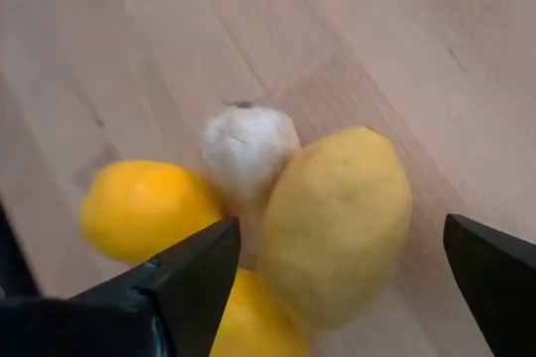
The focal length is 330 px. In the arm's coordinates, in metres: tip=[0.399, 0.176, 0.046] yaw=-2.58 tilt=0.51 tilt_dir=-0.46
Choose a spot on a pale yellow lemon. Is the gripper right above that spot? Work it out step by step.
Pale yellow lemon: pixel (335, 223)
Where the gripper would land: (339, 233)
Gap right in the picture: about -0.001 m
Gap up in the picture: about 0.004 m
Picture right, in the arm's axes = (cos(yaw), sin(yaw)) = (cos(-2.58), sin(-2.58)) = (-0.846, -0.533)
Picture up, in the arm's axes = (-sin(yaw), cos(yaw)) = (0.533, -0.846)
Move = gap right * picture right + gap up * picture up = -0.001 * (-0.846, -0.533) + 0.004 * (0.533, -0.846) = (0.003, -0.003) m
Goal = tip + move = (0.399, 0.176) + (0.003, -0.003) = (0.402, 0.173) m
Distance to move = sqrt(0.003^2 + (-0.003)^2) = 0.004 m
Lined up (within 0.02 m)? 0.004 < 0.02, so yes
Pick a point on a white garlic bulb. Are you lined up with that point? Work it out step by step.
White garlic bulb: pixel (248, 149)
Where the gripper would land: (339, 233)
Gap right in the picture: about -0.037 m
Gap up in the picture: about 0.031 m
Picture right, in the arm's axes = (cos(yaw), sin(yaw)) = (cos(-2.58), sin(-2.58)) = (-0.846, -0.533)
Picture up, in the arm's axes = (-sin(yaw), cos(yaw)) = (0.533, -0.846)
Move = gap right * picture right + gap up * picture up = -0.037 * (-0.846, -0.533) + 0.031 * (0.533, -0.846) = (0.048, -0.007) m
Goal = tip + move = (0.399, 0.176) + (0.048, -0.007) = (0.447, 0.169) m
Distance to move = sqrt(0.048^2 + (-0.007)^2) = 0.049 m
Lined up (within 0.02 m)? 0.049 >= 0.02, so no
